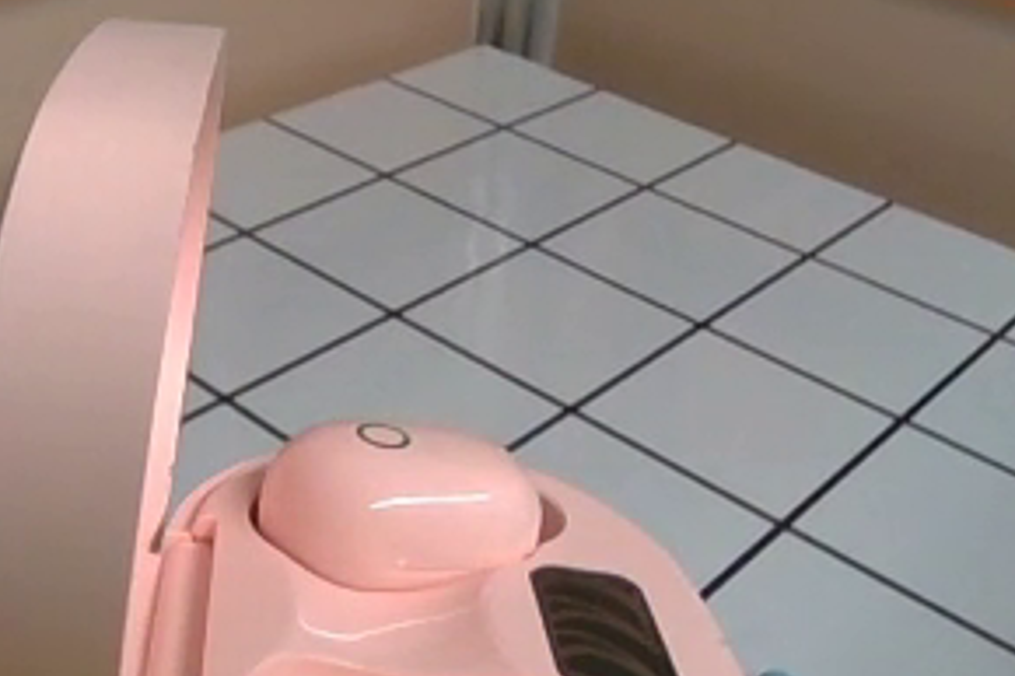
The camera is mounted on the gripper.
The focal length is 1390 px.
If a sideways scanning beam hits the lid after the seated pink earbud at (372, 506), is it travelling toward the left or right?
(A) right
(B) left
(B)
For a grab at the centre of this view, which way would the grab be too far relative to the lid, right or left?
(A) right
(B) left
(A)
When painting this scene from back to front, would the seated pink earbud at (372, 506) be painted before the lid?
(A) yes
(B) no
(A)
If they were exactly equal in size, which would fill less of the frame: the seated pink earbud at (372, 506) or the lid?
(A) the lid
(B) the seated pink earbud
(B)
